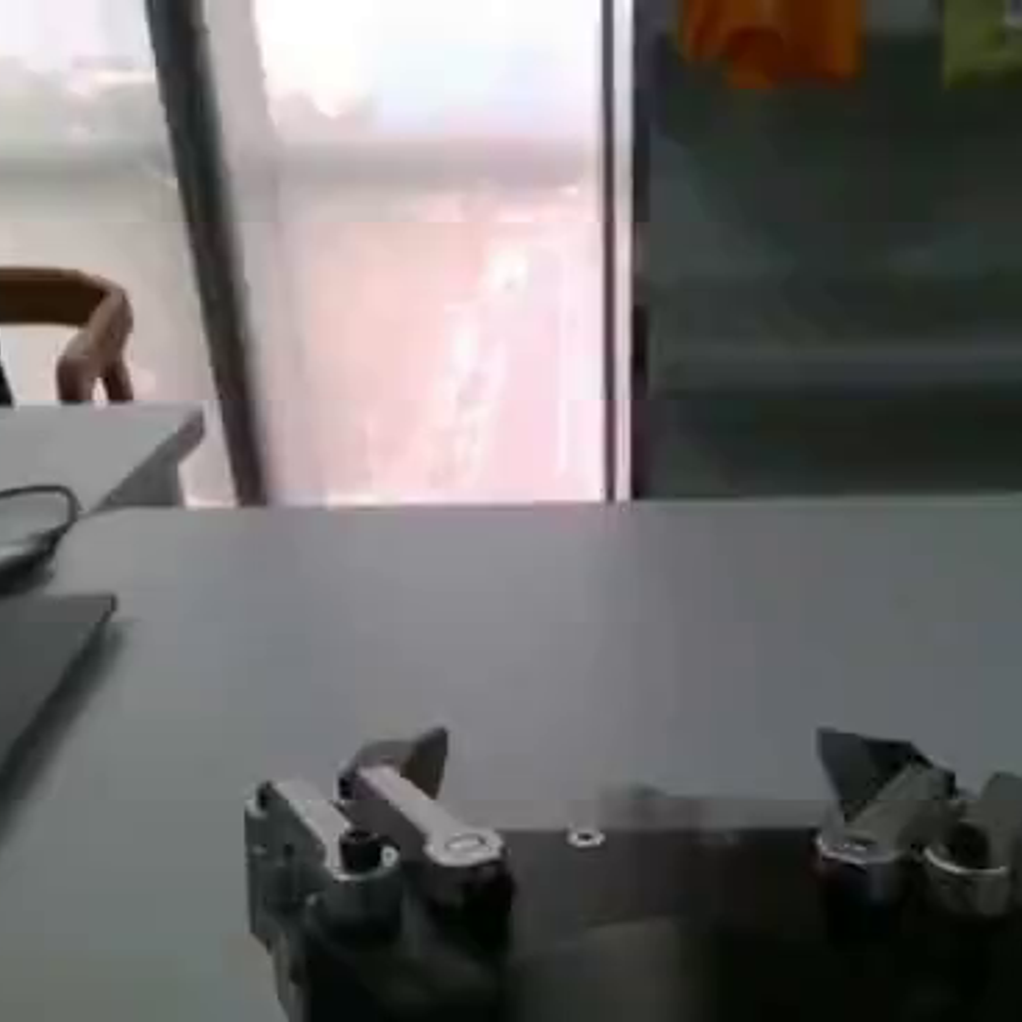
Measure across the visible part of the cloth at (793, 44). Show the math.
Physical size: about 17.7 cm
Edge pixels: (679, 44), (859, 44)
Size in pixels = 859 - 679 = 180 px
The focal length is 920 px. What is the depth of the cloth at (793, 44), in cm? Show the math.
Distance = focal length * physical size / size in pixels = 920 * 17.7 / 180 = 90.5 cm
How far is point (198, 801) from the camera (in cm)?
31.8
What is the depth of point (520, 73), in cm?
143.6
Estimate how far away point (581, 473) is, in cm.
170.8
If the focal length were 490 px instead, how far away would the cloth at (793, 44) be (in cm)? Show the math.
Distance = focal length * physical size / size in pixels = 490 * 17.7 / 180 = 48.2 cm
